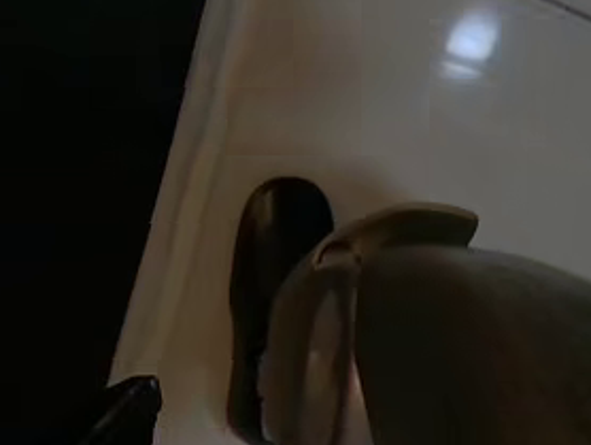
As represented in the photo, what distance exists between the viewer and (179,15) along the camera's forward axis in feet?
1.85

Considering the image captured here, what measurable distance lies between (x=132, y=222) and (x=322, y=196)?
0.13m

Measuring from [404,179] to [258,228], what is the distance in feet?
0.39

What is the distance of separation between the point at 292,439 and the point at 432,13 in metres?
0.40

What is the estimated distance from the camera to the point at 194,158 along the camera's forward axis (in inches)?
23.54

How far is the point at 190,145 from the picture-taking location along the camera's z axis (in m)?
0.59

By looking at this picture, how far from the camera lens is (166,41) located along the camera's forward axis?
56.3 centimetres

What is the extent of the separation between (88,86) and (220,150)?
101mm

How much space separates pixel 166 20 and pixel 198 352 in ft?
0.72

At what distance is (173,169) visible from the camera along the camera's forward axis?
1.907ft

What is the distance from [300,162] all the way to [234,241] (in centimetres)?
7.2

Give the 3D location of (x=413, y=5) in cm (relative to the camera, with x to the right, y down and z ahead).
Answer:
(8.4, -15.2, 62.9)

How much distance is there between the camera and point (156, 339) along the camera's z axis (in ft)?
1.92

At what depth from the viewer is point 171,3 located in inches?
22.01

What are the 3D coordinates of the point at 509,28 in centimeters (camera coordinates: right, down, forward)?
(15.6, -14.0, 64.0)

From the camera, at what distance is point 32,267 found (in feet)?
1.79

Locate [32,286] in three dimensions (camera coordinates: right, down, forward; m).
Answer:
(-0.160, 0.040, 0.546)

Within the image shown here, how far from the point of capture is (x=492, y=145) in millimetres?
650
